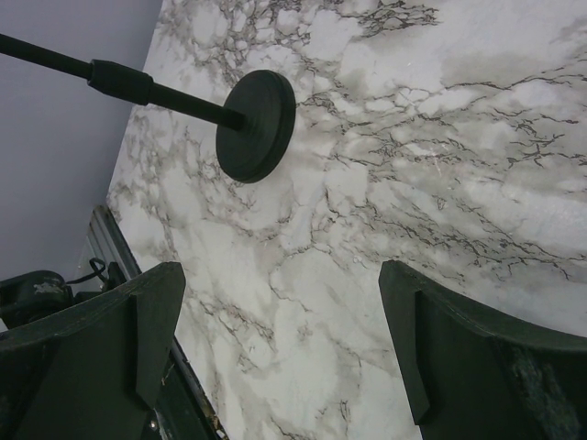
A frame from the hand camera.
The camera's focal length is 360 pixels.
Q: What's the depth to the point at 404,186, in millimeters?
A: 231
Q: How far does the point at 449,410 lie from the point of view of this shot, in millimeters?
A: 84
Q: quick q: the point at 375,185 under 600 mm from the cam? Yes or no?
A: yes
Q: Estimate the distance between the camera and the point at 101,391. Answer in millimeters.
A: 85
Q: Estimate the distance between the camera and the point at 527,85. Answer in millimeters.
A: 186
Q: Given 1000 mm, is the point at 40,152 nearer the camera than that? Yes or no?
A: yes
